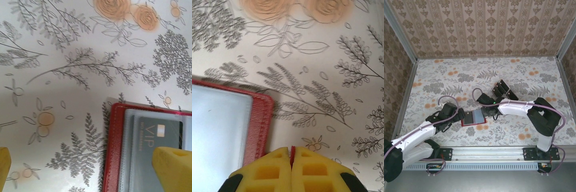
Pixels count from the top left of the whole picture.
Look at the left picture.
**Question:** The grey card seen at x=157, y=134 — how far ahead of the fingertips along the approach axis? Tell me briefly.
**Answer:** 1.8 inches from the fingertips.

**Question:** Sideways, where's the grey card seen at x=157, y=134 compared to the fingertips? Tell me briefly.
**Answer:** Close to 2.6 inches to the right.

